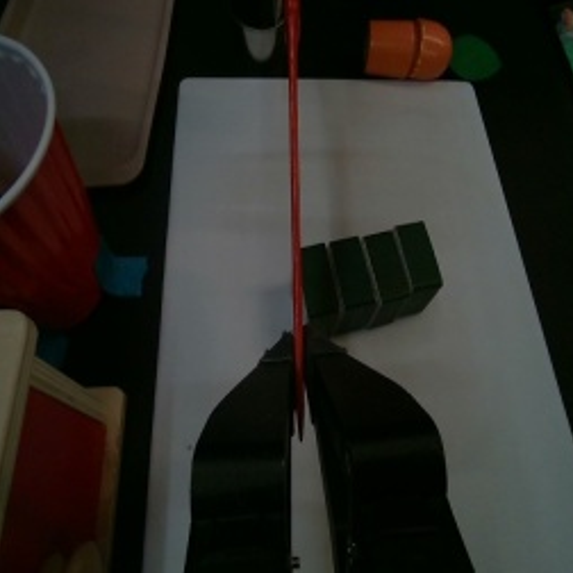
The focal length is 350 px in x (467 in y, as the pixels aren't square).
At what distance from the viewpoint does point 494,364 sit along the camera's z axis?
21.0 cm

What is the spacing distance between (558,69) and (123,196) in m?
0.386

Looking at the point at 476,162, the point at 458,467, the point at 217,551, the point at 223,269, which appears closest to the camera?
the point at 217,551

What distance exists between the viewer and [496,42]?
0.331m

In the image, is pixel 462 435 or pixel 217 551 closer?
pixel 217 551

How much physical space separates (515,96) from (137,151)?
1.047ft

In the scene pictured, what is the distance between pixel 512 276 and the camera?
0.765 feet

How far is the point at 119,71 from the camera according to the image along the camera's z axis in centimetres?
30.7

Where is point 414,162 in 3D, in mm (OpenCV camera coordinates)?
(99, -72, 268)

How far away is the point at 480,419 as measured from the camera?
19.9 centimetres

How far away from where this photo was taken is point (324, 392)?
9.6 centimetres

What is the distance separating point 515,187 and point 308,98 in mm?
170

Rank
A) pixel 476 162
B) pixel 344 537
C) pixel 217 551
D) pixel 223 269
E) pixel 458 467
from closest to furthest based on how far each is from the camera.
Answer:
pixel 217 551
pixel 344 537
pixel 458 467
pixel 223 269
pixel 476 162

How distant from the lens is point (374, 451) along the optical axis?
7.2 centimetres

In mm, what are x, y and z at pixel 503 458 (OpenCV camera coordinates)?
(121, 72, 191)

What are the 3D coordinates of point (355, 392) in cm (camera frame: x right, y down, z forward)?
(1.8, 2.0, 8.9)

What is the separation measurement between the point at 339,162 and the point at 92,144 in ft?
0.635

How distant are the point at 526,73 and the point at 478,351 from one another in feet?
0.738

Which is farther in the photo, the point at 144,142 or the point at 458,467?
the point at 144,142

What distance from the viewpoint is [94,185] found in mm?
258

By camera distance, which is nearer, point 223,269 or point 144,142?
point 223,269

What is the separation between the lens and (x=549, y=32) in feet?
1.109

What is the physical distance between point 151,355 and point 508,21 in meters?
0.402
